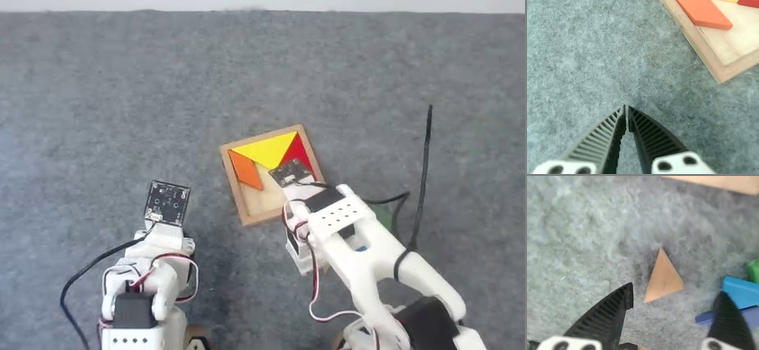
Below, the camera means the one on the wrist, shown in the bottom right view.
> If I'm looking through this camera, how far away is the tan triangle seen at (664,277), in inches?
5 inches
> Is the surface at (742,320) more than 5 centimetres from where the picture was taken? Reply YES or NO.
YES
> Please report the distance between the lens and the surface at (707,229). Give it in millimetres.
103 millimetres
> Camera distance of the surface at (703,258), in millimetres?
114 millimetres
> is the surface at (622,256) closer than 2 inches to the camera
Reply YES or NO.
NO
